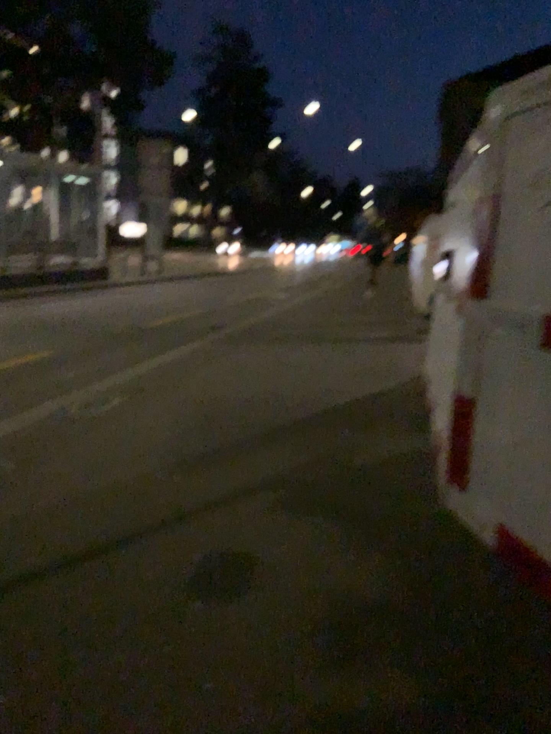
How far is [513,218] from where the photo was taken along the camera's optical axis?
112 inches

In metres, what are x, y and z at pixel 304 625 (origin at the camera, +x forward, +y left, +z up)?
(2.22, -0.11, -0.96)

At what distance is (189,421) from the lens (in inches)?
184

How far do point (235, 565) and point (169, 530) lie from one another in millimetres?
437

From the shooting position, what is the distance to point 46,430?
4.33m

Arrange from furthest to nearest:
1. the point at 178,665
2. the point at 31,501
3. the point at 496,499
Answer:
the point at 31,501
the point at 496,499
the point at 178,665

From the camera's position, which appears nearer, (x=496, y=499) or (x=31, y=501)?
(x=496, y=499)

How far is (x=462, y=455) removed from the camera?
130 inches

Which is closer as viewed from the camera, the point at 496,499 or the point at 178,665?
the point at 178,665

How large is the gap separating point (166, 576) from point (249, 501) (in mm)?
844

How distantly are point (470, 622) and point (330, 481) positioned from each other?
1413mm

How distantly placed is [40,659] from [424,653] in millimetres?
1266

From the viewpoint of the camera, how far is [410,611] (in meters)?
2.34

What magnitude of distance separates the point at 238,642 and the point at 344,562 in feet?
2.39

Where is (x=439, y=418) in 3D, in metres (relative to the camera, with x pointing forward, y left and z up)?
(4.38, -1.17, -0.42)

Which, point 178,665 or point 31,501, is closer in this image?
point 178,665

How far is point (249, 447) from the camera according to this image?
13.6 feet

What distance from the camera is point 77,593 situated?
2346 mm

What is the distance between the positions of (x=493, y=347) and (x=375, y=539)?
107 cm

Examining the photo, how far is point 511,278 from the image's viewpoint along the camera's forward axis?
2836mm

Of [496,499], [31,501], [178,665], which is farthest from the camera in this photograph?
[31,501]

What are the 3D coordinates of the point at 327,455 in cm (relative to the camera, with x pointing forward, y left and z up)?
(404, -35, -64)

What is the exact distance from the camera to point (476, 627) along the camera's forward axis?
2.24m
